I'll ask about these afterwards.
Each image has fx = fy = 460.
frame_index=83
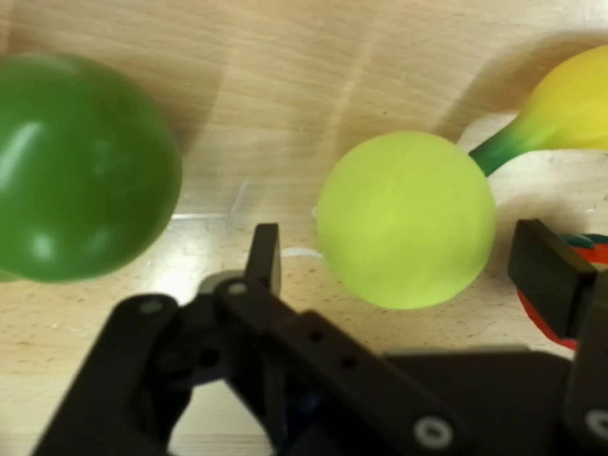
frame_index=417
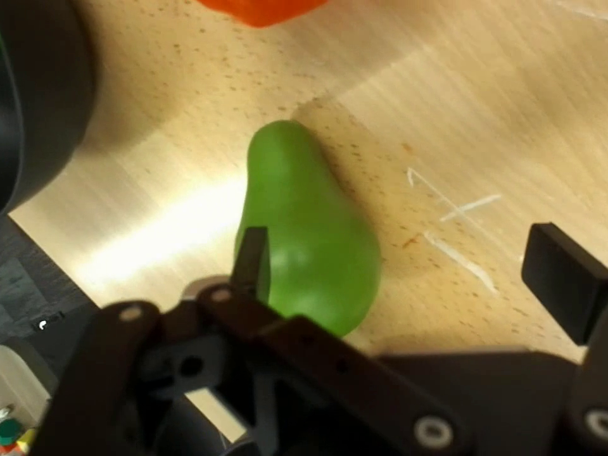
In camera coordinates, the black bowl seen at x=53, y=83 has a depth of 21.9 cm.
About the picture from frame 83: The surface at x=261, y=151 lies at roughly 17.5 cm from the camera.
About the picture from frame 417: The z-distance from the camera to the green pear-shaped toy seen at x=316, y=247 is 18.8 cm.
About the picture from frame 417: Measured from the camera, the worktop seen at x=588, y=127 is 16.2 cm away.
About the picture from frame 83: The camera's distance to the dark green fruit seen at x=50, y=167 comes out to 11.8 cm.
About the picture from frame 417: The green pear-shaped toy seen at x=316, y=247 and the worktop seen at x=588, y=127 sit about 11.1 cm from each other.
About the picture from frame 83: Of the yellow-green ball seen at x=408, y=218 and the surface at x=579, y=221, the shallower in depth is the yellow-green ball seen at x=408, y=218.
